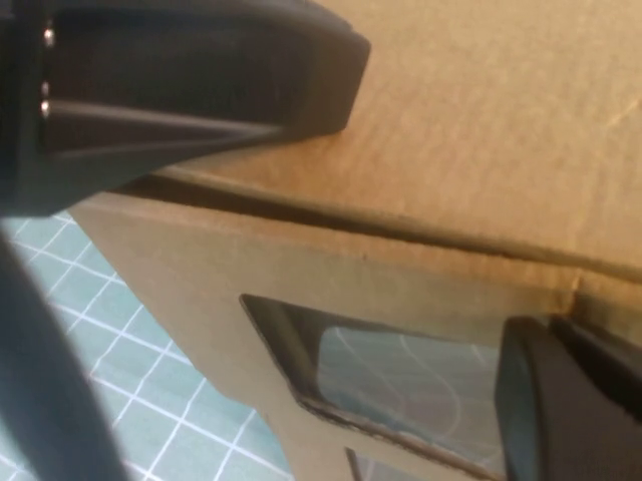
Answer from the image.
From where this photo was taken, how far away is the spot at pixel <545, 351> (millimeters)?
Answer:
98 millimeters
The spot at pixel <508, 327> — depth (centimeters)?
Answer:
11 centimeters
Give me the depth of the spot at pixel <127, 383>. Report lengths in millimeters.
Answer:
378 millimeters
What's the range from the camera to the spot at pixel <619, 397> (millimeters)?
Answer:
88 millimeters
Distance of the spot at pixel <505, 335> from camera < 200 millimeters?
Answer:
yes
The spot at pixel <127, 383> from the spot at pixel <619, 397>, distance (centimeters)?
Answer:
34 centimeters
